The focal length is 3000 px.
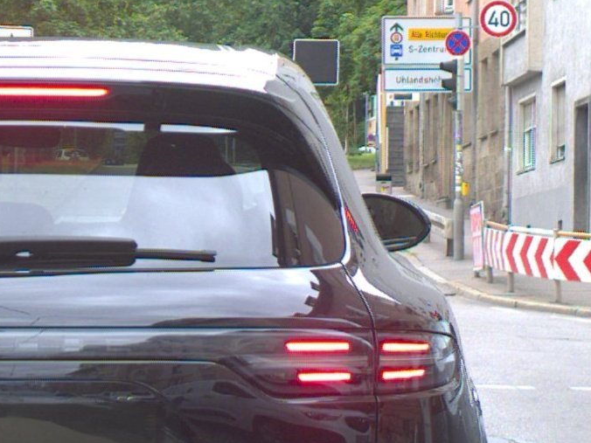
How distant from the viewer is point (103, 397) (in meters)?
5.15

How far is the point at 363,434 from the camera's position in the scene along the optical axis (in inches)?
205

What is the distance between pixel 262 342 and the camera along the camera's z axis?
5223mm

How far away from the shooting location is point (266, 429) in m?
5.13

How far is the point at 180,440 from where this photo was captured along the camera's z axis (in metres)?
5.09

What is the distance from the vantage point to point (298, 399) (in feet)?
17.2

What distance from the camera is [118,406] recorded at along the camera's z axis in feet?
17.0

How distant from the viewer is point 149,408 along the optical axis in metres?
5.16

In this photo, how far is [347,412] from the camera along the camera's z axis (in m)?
5.28
